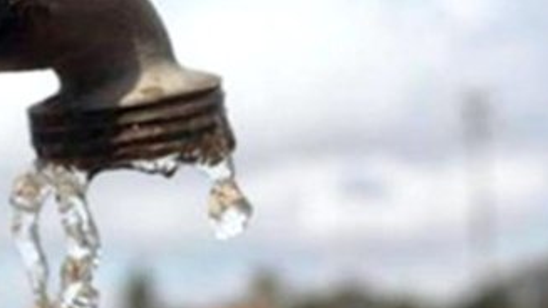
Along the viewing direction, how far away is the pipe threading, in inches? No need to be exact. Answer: 17
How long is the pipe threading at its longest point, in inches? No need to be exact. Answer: 1
